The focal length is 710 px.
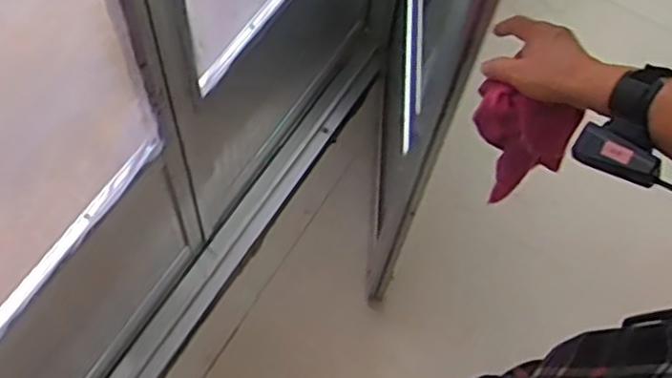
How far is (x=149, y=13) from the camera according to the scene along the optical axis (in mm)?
885

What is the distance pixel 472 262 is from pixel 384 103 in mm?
471

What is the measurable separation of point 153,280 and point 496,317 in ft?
2.337

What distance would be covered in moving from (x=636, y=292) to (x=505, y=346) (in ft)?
0.924

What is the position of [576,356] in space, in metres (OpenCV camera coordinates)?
(0.134, 0.093, 0.397)

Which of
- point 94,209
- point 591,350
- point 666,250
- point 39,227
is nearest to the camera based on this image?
point 591,350

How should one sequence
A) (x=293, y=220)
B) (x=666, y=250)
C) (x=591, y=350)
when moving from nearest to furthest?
(x=591, y=350) → (x=666, y=250) → (x=293, y=220)

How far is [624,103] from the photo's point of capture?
0.596 metres

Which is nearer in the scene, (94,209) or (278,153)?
(94,209)

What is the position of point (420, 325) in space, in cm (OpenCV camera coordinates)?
(17.7, 28.5, 149.2)

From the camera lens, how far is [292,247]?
1.583m

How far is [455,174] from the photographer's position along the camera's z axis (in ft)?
4.770

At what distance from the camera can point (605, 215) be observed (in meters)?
1.403

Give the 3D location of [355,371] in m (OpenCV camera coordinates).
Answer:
(0.040, 0.376, 1.463)

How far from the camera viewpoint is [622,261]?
1.425 metres

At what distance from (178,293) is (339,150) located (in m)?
0.494

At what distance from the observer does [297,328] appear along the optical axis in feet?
4.868

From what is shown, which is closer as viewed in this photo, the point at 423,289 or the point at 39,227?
the point at 423,289

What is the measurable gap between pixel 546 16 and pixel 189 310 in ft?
3.919

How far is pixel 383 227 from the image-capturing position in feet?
5.391

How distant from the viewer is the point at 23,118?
1.771 meters

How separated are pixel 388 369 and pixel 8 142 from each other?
1088mm
